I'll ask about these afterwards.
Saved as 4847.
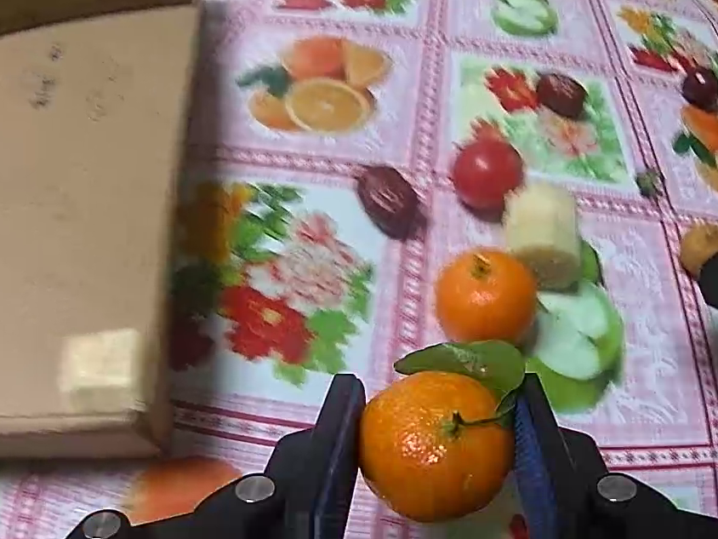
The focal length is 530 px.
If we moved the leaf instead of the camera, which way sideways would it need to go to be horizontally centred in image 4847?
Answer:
Left.
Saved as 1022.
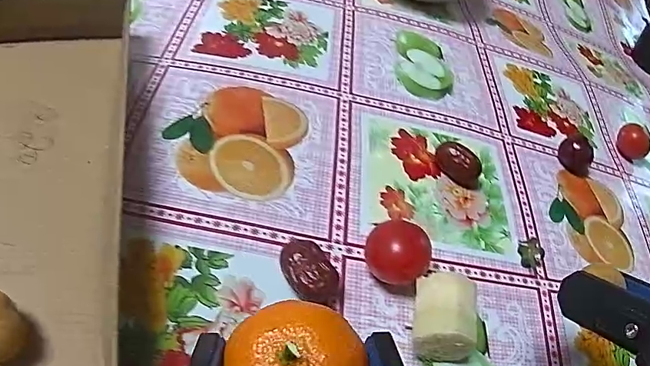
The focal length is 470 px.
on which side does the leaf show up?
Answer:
Left.
